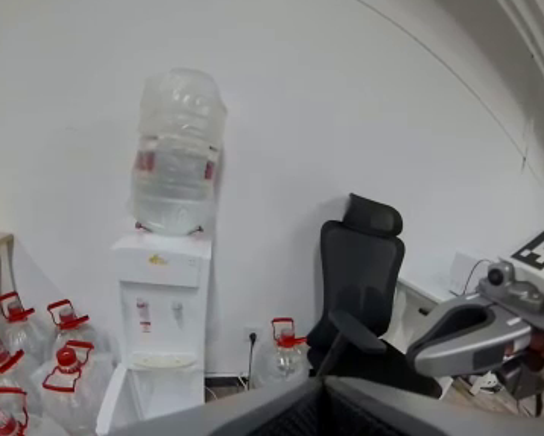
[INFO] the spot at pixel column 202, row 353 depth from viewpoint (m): 0.73
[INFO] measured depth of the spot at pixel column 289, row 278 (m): 1.09
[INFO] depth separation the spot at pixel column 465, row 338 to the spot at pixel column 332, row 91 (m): 0.88
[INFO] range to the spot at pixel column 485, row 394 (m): 0.96
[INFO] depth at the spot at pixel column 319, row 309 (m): 1.15
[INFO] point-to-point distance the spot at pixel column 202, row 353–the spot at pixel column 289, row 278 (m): 0.53
